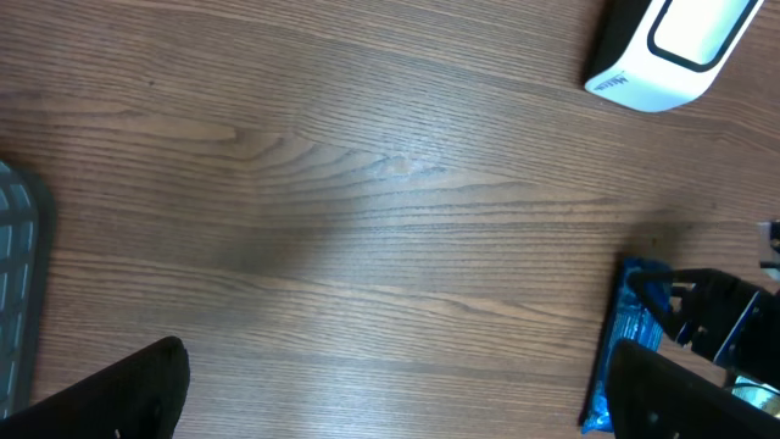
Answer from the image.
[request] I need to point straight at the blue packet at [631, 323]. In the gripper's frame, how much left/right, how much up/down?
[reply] 0.243 m right and 0.197 m down
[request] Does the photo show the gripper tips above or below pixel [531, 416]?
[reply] above
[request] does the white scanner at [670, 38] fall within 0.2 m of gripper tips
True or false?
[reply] false
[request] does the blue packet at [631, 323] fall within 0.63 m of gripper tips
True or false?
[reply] true
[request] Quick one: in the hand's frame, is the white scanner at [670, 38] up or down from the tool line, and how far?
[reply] 0.065 m up
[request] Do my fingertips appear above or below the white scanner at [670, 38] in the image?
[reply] below
